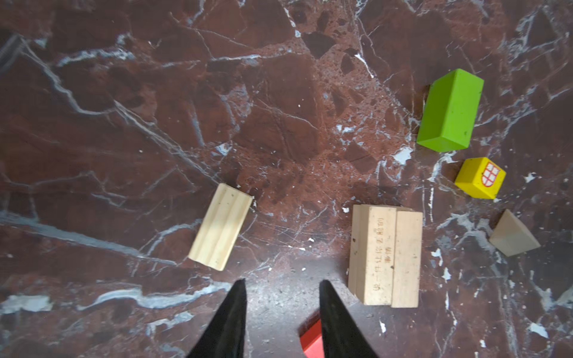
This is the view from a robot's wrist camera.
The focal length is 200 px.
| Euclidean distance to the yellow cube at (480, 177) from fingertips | 22 centimetres |
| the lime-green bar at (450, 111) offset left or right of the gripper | 15 centimetres to the right |
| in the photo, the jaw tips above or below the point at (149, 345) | above |
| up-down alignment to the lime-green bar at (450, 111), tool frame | 6 centimetres up |
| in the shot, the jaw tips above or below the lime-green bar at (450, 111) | below |
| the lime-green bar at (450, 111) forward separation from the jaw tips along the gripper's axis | 12 centimetres |
